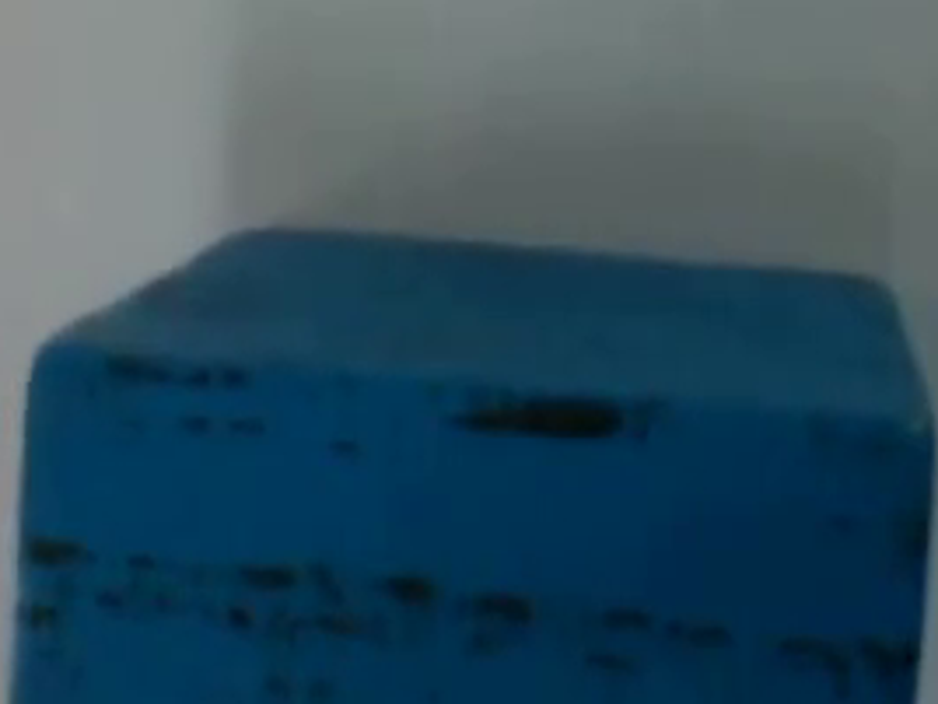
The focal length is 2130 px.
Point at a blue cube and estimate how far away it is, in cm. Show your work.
Pixel: (474, 583)
Edges: (22, 586), (922, 586)
Apparent size = 922 - 22 = 900 px
Actual size ≈ 5.0 cm
Distance from the camera = focal length × actual size / apparent size = 2130 × 5.0 / 900 = 11.8 cm
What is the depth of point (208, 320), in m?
0.129
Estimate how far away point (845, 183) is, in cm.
16.7
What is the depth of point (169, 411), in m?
0.118
